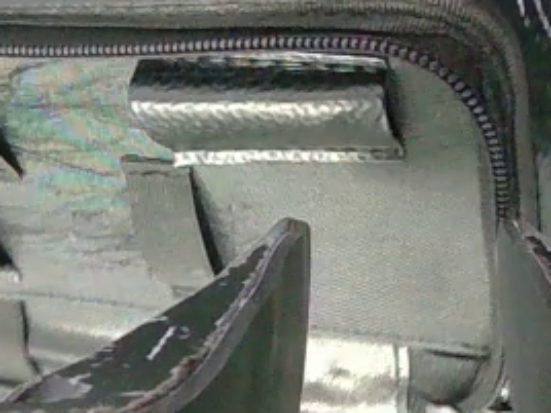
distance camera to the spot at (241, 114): 16.0 centimeters.
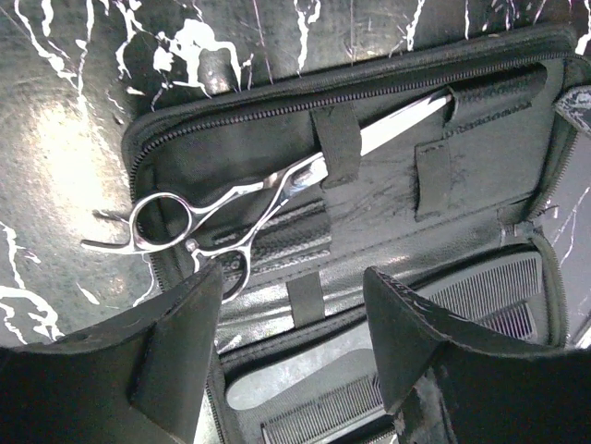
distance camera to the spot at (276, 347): 19.5 centimeters.
